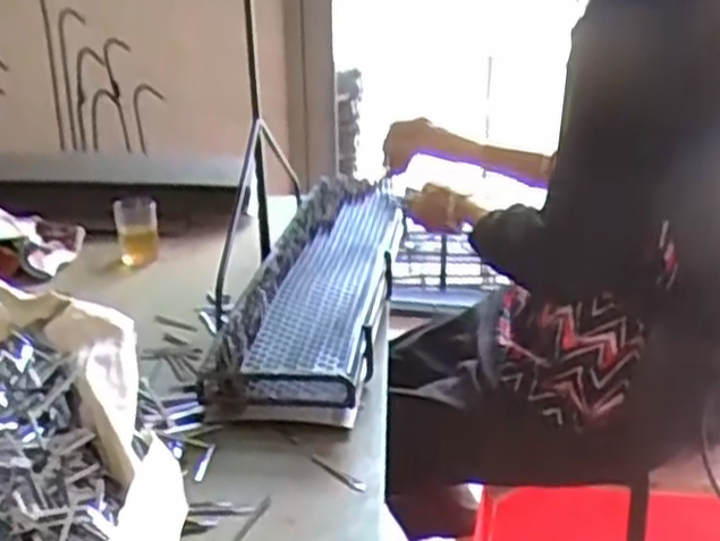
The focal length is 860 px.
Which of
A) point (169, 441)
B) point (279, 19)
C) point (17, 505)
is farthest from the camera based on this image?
point (279, 19)

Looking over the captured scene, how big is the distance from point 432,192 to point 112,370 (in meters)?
0.531

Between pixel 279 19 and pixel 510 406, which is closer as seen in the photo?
pixel 510 406

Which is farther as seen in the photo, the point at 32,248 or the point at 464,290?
the point at 464,290

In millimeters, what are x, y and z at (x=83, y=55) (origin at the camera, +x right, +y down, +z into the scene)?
(-634, -493, 1995)

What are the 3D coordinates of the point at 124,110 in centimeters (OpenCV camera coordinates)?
(-55.0, -37.3, 202.7)

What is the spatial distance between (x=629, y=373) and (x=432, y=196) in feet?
1.347

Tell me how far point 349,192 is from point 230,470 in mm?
652

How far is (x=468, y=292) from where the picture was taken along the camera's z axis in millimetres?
2888

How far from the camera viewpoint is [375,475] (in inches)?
29.61

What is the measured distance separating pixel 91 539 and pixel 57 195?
84.1 centimetres

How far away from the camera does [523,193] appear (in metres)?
1.294

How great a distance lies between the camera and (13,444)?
2.472ft

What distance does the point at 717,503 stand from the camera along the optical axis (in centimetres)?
94.8

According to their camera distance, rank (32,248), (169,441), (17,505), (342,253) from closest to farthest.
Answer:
(17,505)
(169,441)
(342,253)
(32,248)

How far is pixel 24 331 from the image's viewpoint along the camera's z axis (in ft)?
3.344

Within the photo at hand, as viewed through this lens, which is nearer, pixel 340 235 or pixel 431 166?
pixel 340 235

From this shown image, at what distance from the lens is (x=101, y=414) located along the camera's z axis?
2.578 feet

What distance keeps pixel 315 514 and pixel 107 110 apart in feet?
5.104

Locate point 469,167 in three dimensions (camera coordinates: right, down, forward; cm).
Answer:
(16.3, -15.3, 127.7)

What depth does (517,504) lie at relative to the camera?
3.144 ft

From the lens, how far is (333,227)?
3.918 ft

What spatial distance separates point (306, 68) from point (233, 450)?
6.268ft
